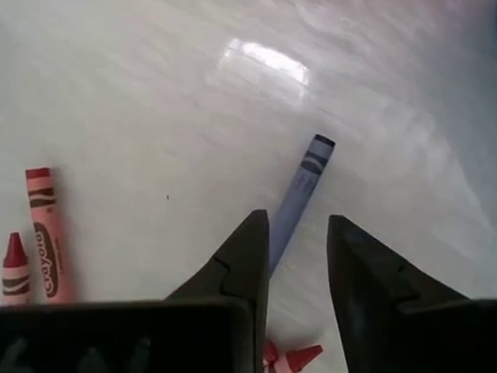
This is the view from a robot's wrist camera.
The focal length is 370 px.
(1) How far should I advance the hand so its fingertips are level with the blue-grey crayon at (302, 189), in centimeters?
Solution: 3.2 cm along the approach axis.
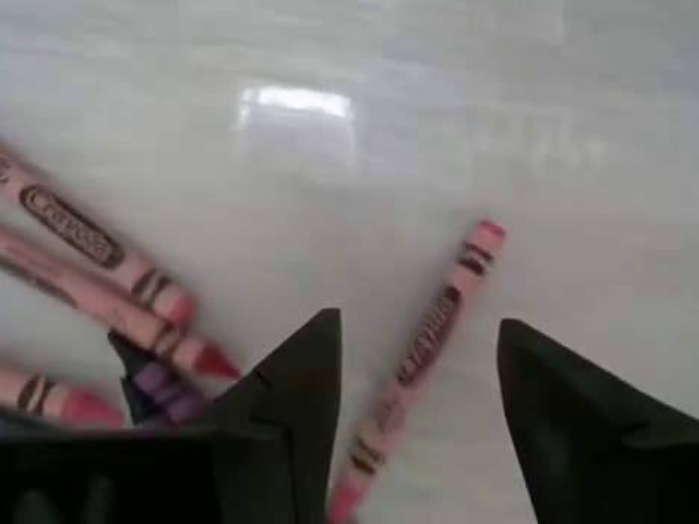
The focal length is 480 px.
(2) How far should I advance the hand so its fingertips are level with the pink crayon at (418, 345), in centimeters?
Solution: 2.1 cm along the approach axis.
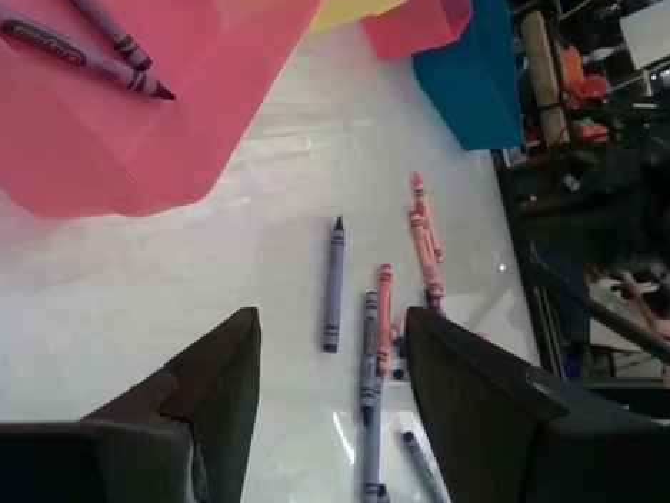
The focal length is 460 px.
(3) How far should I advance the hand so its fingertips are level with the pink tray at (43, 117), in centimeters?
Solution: 1.6 cm along the approach axis.
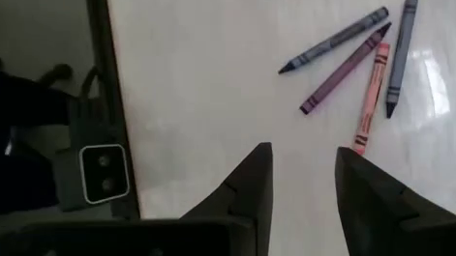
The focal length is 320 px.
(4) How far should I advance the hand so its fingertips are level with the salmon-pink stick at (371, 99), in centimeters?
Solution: 11.9 cm along the approach axis.
